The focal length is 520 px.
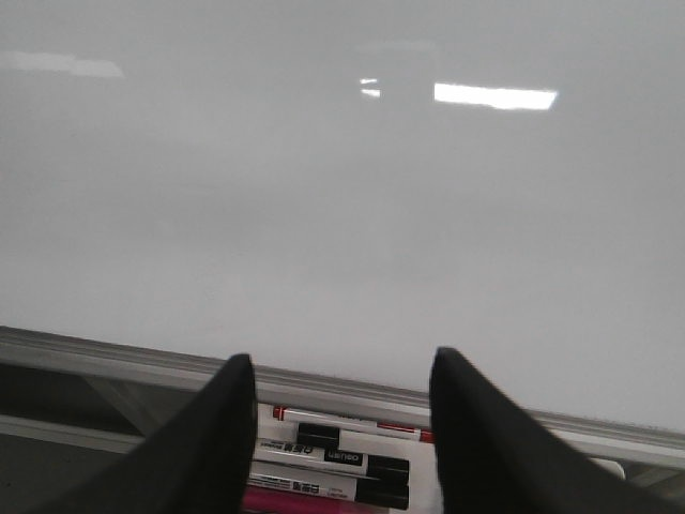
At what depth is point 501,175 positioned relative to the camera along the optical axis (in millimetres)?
214

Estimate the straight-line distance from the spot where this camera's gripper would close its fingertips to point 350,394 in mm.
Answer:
149

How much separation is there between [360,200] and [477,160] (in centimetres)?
5.1

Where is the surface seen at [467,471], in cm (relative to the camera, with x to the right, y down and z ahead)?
(2.1, 3.9, 9.0)

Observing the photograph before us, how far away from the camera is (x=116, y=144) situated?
23.0 centimetres

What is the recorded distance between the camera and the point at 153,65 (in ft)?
0.710

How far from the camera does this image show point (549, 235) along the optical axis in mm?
221

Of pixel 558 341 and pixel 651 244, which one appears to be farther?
pixel 558 341

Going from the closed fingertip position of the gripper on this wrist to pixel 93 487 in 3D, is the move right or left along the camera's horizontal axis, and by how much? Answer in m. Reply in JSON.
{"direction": "left", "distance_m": 0.033}

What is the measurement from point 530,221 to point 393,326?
77mm

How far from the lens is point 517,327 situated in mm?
238

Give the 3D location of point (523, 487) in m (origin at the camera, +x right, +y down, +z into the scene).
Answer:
(0.022, 0.030, 0.066)

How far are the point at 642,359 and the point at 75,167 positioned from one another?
26.8 centimetres

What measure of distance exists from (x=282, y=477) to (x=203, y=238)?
22.0cm

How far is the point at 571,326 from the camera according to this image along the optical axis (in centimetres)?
23.5

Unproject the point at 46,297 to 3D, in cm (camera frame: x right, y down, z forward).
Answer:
(-15.0, 2.6, 26.4)

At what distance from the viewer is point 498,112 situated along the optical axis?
205mm

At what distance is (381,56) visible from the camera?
0.203m

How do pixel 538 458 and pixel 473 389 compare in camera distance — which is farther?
pixel 473 389

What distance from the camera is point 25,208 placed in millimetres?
249

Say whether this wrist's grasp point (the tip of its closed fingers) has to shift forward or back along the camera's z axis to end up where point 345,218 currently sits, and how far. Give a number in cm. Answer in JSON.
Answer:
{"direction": "forward", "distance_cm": 11.2}

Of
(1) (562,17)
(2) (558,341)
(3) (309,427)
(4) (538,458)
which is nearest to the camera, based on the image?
(4) (538,458)

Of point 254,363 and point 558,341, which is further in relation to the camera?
point 254,363

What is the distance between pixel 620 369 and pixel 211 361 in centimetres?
19.4

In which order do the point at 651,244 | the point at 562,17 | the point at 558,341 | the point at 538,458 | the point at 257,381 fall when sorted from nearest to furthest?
the point at 538,458 → the point at 562,17 → the point at 651,244 → the point at 558,341 → the point at 257,381

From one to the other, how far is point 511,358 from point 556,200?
3.01 inches

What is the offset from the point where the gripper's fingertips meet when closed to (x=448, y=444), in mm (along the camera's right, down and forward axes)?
(19, 6, -16)
